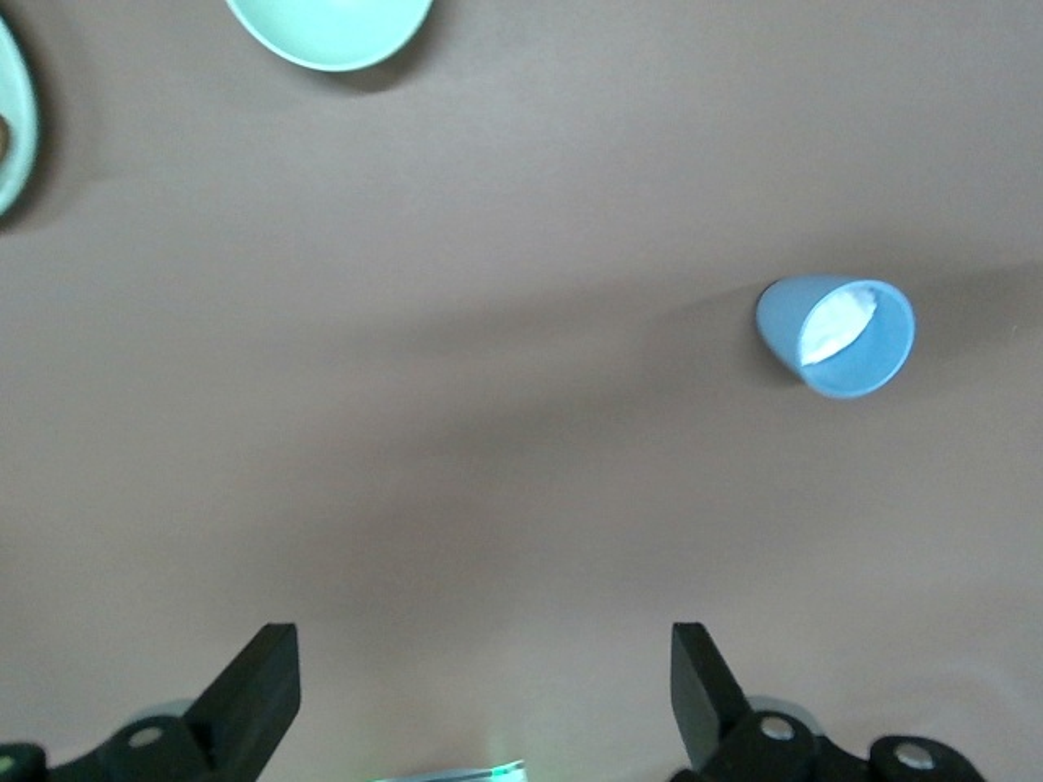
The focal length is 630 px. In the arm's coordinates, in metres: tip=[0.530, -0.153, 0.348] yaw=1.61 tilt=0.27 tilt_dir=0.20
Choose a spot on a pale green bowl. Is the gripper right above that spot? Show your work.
Pale green bowl: pixel (320, 33)
Going straight down, the gripper lands at: (492, 319)
Offset right in the image ≈ -0.105 m
Offset up in the image ≈ 0.198 m
Image right, in the arm's axes = (cos(yaw), sin(yaw)) = (cos(1.61), sin(1.61)) = (-0.039, 0.999)
Image up, in the arm's axes = (-sin(yaw), cos(yaw)) = (-0.999, -0.039)
Move = offset right × image right + offset up × image up = -0.105 × (-0.039, 0.999) + 0.198 × (-0.999, -0.039) = (-0.194, -0.113) m
New position = tip + move = (0.530, -0.153) + (-0.194, -0.113) = (0.336, -0.266) m
Length of the move = √((-0.194)² + (-0.113)²) = 0.225 m
Lined up (within 0.02 m)? 0.225 ≥ 0.02, so no
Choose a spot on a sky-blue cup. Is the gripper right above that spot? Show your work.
Sky-blue cup: pixel (838, 329)
Going straight down, the gripper lands at: (492, 319)
Offset right in the image ≈ 0.265 m
Offset up in the image ≈ -0.007 m
Image right, in the arm's axes = (cos(yaw), sin(yaw)) = (cos(1.61), sin(1.61)) = (-0.039, 0.999)
Image up, in the arm's axes = (-sin(yaw), cos(yaw)) = (-0.999, -0.039)
Move = offset right × image right + offset up × image up = 0.265 × (-0.039, 0.999) + (-0.007) × (-0.999, -0.039) = (-0.003, 0.265) m
New position = tip + move = (0.530, -0.153) + (-0.003, 0.265) = (0.527, 0.112) m
Length of the move = √((-0.003)² + 0.265²) = 0.265 m
Lined up (within 0.02 m)? 0.265 ≥ 0.02, so no
